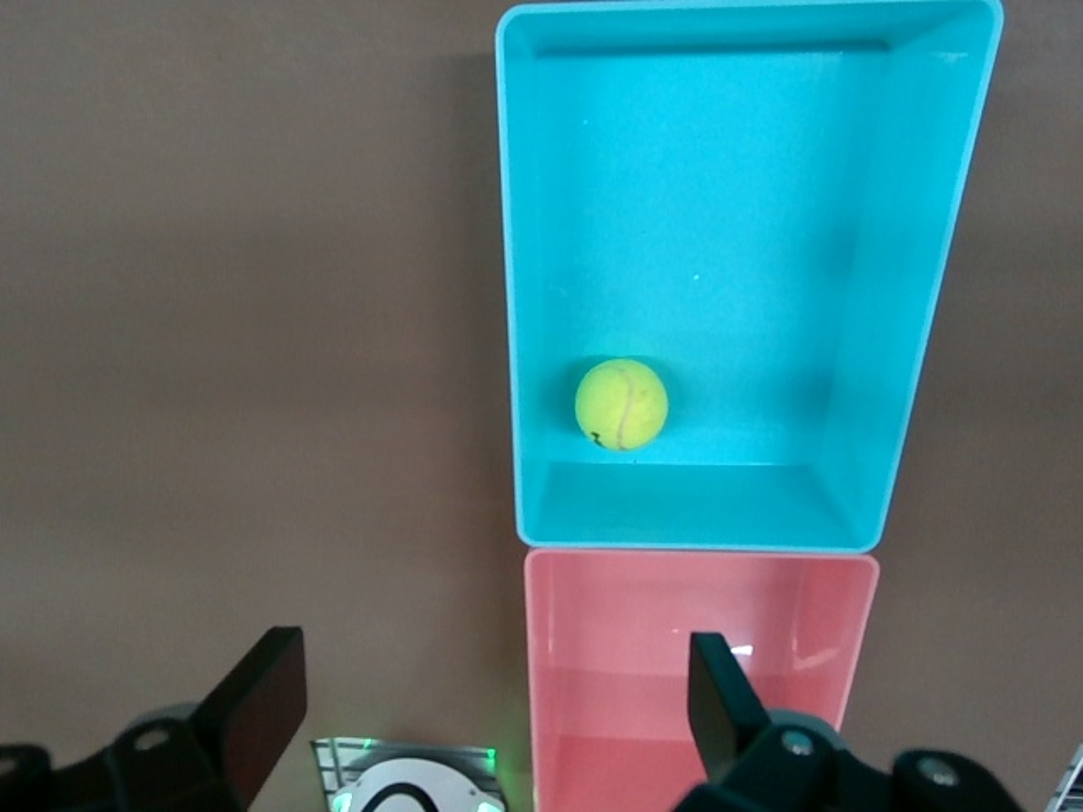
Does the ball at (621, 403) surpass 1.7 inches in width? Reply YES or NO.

YES

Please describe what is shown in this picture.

A tennis ball rests in a blue rectangular bin beside a pink bin on a brown surface, with two black gripper fingers and part of a white device visible at the bottom edge.

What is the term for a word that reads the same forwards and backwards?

A palindrome

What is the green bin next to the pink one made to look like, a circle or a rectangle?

The bin next to the pink one is blue rather than green, and it is rectangular.

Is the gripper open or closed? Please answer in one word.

Open

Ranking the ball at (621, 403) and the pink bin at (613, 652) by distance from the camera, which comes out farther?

The pink bin, I'd say.

